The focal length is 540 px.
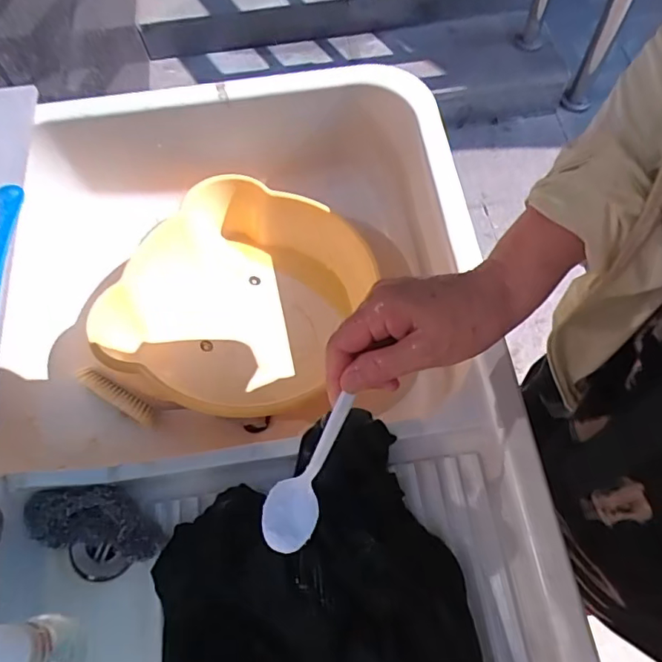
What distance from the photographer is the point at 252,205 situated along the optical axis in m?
0.753

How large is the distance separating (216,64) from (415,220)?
1266 millimetres

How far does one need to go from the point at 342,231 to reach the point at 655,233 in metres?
0.443

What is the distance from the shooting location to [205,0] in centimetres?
166.0

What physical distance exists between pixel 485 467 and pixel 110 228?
59.9cm

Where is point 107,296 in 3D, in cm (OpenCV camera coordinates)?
(-26.1, -4.0, 63.0)

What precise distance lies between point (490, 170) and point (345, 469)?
149.7 centimetres

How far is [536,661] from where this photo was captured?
0.419 meters

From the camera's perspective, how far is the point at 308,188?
2.690 ft

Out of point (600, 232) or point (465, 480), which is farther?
point (465, 480)

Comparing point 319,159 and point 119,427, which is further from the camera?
point 319,159

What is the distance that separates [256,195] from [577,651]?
0.615 metres

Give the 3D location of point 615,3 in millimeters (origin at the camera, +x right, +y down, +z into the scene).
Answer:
(814, -938, 1542)

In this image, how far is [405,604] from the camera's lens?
1.435 feet

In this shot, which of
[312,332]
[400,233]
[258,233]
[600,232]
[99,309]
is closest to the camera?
[600,232]

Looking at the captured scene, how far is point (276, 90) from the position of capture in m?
0.664

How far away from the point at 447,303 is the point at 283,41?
1736 mm

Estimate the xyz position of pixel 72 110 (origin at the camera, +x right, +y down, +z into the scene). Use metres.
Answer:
(-0.313, -0.266, 0.652)

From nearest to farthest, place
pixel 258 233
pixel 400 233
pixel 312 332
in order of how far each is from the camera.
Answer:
pixel 312 332 → pixel 258 233 → pixel 400 233

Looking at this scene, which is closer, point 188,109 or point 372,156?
point 188,109

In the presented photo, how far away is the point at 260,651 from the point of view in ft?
1.444

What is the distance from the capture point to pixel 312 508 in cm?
34.4

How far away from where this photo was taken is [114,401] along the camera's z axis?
66.6cm
